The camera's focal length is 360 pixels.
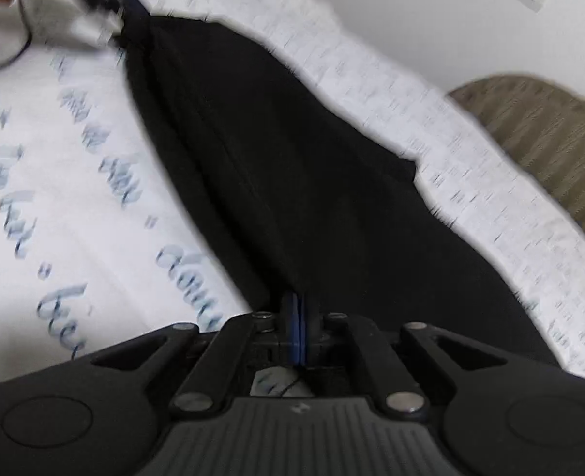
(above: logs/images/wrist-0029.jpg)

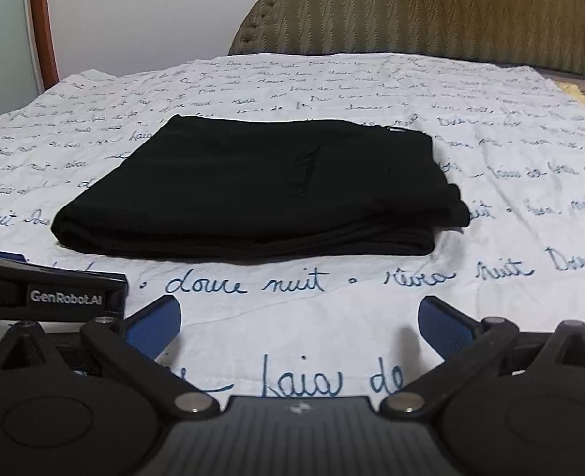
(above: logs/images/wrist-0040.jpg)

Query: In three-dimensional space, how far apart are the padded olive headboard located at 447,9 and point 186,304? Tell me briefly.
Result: 1263 mm
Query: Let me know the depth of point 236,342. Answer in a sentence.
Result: The depth is 165 mm.
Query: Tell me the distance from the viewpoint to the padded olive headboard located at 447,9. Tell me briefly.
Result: About 968 mm.
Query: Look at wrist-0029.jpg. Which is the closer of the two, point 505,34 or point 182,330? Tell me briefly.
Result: Point 182,330.
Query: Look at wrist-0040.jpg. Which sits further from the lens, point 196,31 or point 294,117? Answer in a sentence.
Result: Point 196,31, it's more distant.
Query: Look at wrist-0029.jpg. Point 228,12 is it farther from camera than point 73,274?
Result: Yep.
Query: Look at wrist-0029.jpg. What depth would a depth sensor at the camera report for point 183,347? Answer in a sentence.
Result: It's about 80 mm away.
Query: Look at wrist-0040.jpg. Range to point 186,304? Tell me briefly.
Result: Depth: 186 mm.
